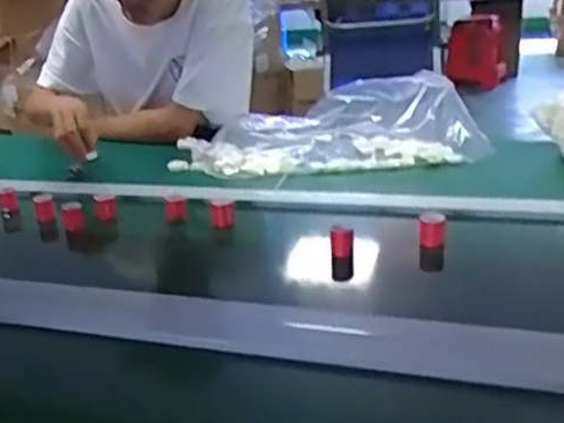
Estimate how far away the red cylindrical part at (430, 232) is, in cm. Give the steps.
Opposite edges: (432, 212), (432, 248)
Physical size ≈ 4.7 cm
Size in the image = 248 - 212 = 36 px
Focal length ≈ 700 px
Distance = focal length · physical size / size in the image = 700 · 4.7 / 36 = 91.4 cm
